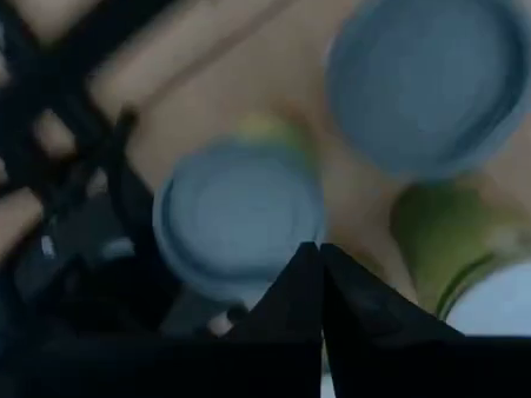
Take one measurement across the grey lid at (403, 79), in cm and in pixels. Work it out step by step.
Real size ≈ 6.4 cm
Edges: (327, 79), (529, 79)
Size in pixels = 529 - 327 = 202 px
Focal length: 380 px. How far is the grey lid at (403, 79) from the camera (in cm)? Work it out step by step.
Depth = focal length · real size / size in pixels = 380 · 6.4 / 202 = 12.0 cm
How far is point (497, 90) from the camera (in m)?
0.123
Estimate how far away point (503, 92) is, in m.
0.123
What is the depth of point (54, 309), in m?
0.159
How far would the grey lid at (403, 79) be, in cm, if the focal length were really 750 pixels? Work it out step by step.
Depth = focal length · real size / size in pixels = 750 · 6.4 / 202 = 23.8 cm
